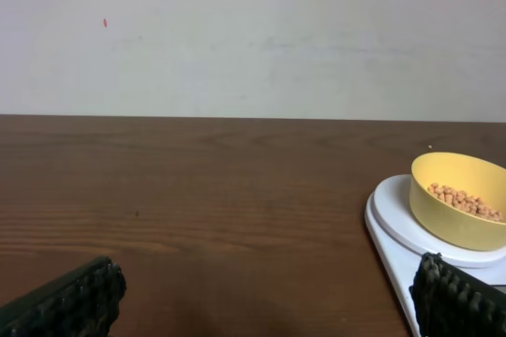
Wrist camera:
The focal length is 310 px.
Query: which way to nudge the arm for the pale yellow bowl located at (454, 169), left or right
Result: Right.
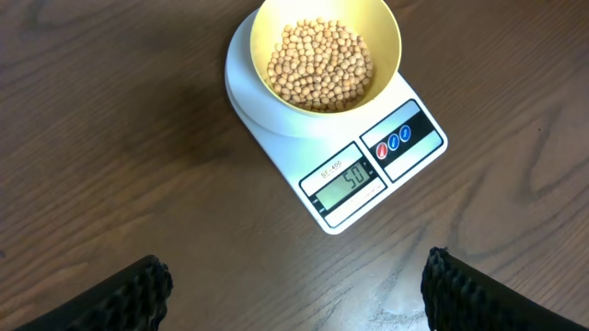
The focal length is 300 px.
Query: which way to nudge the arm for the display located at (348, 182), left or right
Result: Right.
